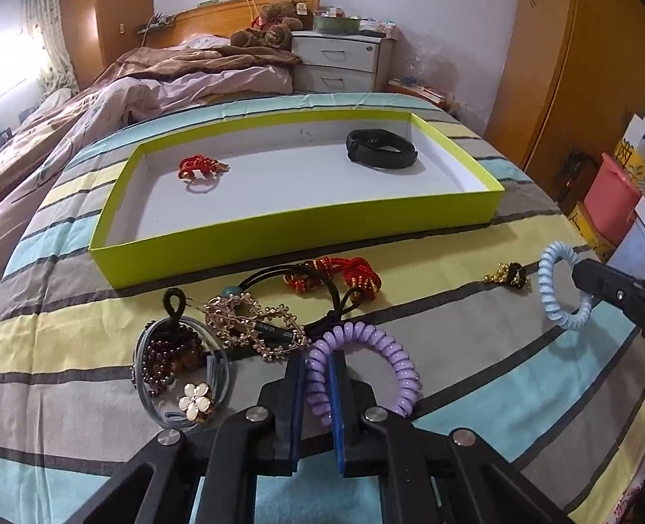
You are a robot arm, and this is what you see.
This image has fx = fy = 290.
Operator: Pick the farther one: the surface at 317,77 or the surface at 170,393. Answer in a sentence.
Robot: Comparing the surface at 317,77 with the surface at 170,393, the object at greater depth is the surface at 317,77.
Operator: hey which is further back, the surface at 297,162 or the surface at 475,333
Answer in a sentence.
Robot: Given the surface at 297,162 and the surface at 475,333, the farther one from the lens is the surface at 297,162.
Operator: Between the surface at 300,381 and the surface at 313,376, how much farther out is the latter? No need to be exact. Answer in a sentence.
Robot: Subtracting the depth of the surface at 300,381 from that of the surface at 313,376 gives 25 mm.
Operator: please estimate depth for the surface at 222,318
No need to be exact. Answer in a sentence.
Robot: The image puts the surface at 222,318 at a depth of 123 mm.
